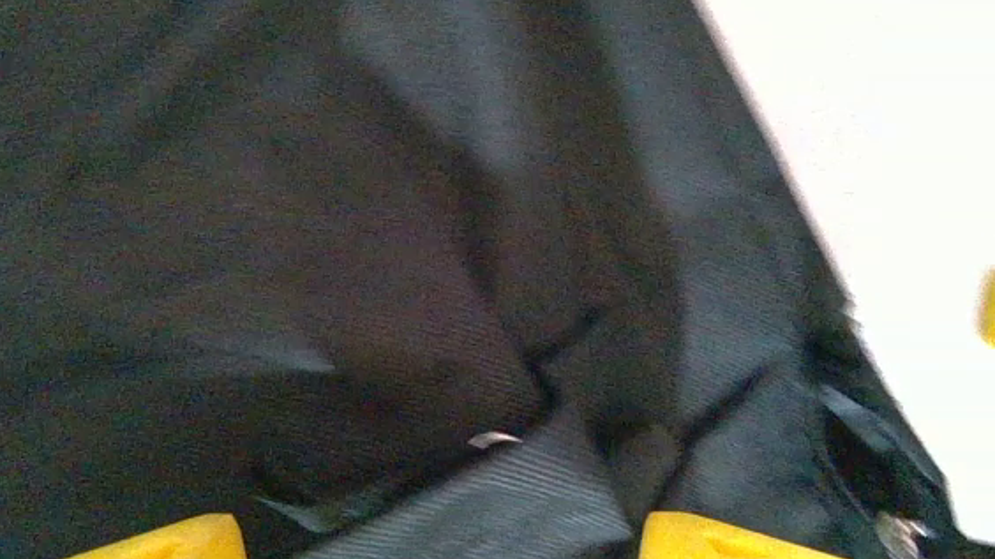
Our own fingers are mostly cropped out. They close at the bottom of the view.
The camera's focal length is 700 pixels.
1. Could you tell me the side and height adjustment to line the gripper up with the bag at x=346, y=212? Tell me briefly.
Adjust 1.8 centimetres to the left and 2.9 centimetres up.
2. What's the approach distance from the fingertips to the bag at x=346, y=212? Tell me briefly.
Estimated 5.5 centimetres.
